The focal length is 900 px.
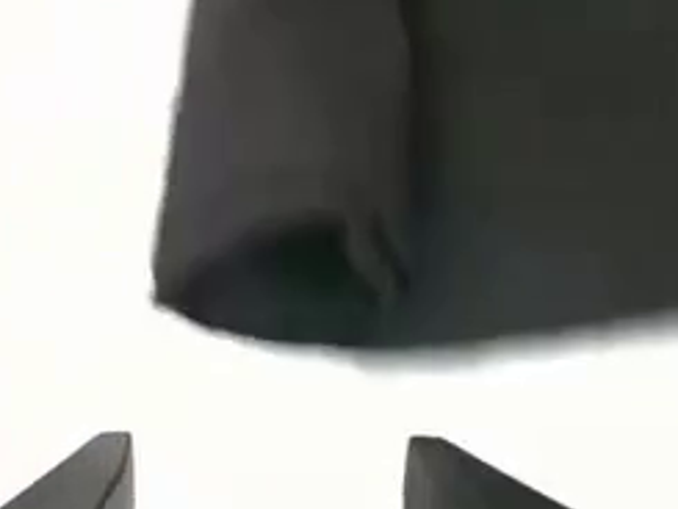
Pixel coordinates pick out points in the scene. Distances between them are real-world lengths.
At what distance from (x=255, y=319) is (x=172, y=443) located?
0.04 meters

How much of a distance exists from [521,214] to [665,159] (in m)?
0.02

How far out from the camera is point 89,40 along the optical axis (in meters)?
0.25

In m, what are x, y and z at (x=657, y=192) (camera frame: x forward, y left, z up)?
(0.143, -0.046, 0.009)

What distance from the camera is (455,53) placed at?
172mm

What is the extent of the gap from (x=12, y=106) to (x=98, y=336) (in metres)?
0.10

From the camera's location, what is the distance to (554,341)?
146mm

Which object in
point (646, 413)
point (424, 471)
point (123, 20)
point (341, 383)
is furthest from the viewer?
point (123, 20)

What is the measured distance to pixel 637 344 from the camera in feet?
0.46

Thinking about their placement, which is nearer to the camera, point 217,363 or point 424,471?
point 424,471

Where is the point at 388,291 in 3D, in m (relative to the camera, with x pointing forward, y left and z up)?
(0.167, -0.008, -0.007)

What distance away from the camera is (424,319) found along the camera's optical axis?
162 millimetres

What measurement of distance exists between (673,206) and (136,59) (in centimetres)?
14.6

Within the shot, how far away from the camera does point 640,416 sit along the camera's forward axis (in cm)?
13.6

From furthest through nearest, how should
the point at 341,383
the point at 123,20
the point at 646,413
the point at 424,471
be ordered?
the point at 123,20 → the point at 341,383 → the point at 646,413 → the point at 424,471

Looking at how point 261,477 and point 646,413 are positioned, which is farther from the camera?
point 261,477

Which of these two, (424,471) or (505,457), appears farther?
(505,457)

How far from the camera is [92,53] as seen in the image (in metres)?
0.25

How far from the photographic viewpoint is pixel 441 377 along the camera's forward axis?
0.514 ft

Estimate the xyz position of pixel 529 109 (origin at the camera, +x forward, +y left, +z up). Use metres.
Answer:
(0.160, -0.031, 0.024)

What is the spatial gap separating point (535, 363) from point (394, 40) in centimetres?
7.0

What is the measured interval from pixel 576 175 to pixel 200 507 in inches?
3.87

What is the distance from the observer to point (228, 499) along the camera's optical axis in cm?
17.9
